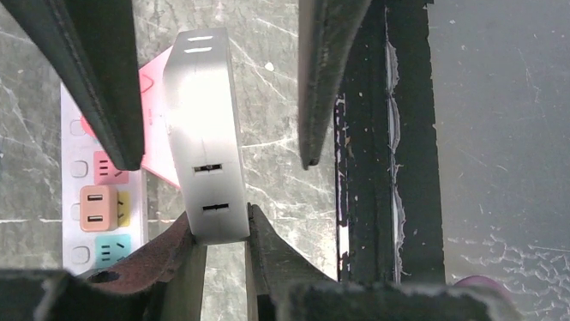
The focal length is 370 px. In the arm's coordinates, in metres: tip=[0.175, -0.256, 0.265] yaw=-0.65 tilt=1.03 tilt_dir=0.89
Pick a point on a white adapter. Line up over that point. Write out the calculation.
White adapter: at (202, 121)
Spot straight below the gripper: (228, 209)
Gap right in the picture ≈ -0.007 m
Gap up in the picture ≈ 0.020 m
Picture right, in the arm's axes = (cos(yaw), sin(yaw)) = (cos(-0.65), sin(-0.65)) = (0.796, -0.605)
Picture up, in the arm's axes = (-sin(yaw), cos(yaw)) = (0.605, 0.796)
Move = gap right · picture right + gap up · picture up = -0.007 · (0.796, -0.605) + 0.020 · (0.605, 0.796) = (0.007, 0.020) m
Goal = tip + move = (0.175, -0.256) + (0.007, 0.020) = (0.182, -0.236) m
Length of the move = √(0.007² + 0.020²) = 0.021 m
Lined up before moving (within 0.02 m)? 0.021 ≥ 0.02, so no
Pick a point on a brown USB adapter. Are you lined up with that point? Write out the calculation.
Brown USB adapter: at (99, 196)
Spot straight below the gripper: (228, 209)
Gap right in the picture ≈ -0.112 m
Gap up in the picture ≈ 0.015 m
Picture right, in the arm's axes = (cos(yaw), sin(yaw)) = (cos(-0.65), sin(-0.65)) = (0.796, -0.605)
Picture up, in the arm's axes = (-sin(yaw), cos(yaw)) = (0.605, 0.796)
Move = gap right · picture right + gap up · picture up = -0.112 · (0.796, -0.605) + 0.015 · (0.605, 0.796) = (-0.080, 0.080) m
Goal = tip + move = (0.175, -0.256) + (-0.080, 0.080) = (0.095, -0.176) m
Length of the move = √((-0.080)² + 0.080²) = 0.113 m
Lined up (within 0.02 m)? 0.113 ≥ 0.02, so no
